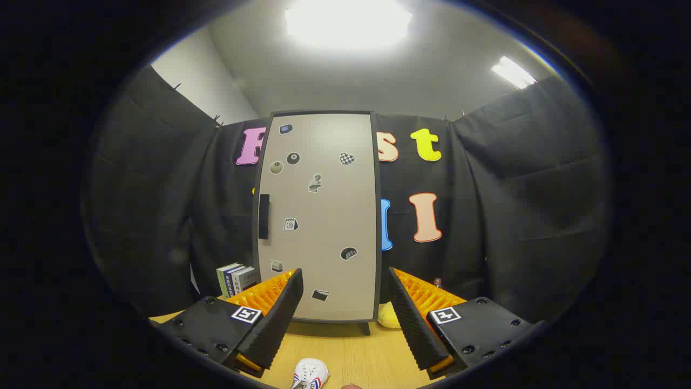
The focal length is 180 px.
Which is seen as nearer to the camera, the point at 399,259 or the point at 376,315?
the point at 376,315

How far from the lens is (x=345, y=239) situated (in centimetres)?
47.7

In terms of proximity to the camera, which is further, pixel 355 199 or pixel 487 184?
pixel 487 184

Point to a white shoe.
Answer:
(310, 374)

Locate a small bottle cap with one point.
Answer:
(437, 282)

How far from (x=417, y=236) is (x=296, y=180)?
0.743m

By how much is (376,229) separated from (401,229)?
522 millimetres

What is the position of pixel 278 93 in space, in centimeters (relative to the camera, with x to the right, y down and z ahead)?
(-66.5, -114.5, 123.6)

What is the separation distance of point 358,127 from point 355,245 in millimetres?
415

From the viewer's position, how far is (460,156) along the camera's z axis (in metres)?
0.846

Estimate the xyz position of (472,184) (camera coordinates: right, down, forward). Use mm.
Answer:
(655, -106, 794)

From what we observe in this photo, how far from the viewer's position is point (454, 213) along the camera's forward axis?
847 millimetres

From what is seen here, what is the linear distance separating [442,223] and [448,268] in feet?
0.988

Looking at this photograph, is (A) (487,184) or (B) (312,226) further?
(A) (487,184)

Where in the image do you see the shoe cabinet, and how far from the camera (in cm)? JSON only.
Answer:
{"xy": [324, 216], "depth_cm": 48.3}

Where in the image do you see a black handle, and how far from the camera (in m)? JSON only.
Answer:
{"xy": [263, 216], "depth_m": 0.460}

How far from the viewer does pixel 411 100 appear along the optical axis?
116.5 cm

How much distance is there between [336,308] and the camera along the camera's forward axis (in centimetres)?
44.3

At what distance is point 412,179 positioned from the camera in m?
0.977

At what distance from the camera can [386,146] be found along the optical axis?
101.3 centimetres

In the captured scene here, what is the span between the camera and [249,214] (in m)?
0.872
